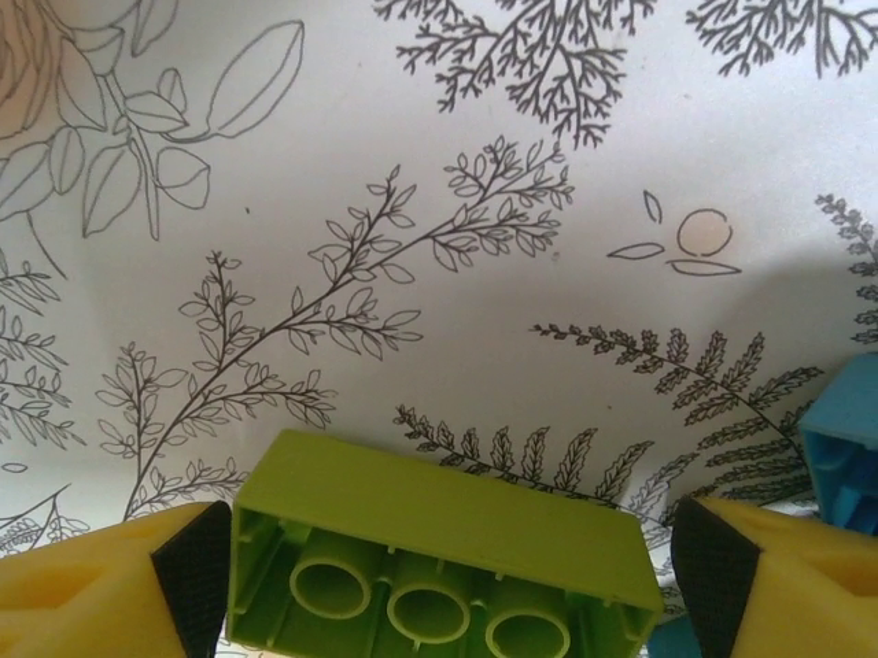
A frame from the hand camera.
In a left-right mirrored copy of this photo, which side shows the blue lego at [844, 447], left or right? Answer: Left.
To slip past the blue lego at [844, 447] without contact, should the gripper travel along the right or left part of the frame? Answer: Left.
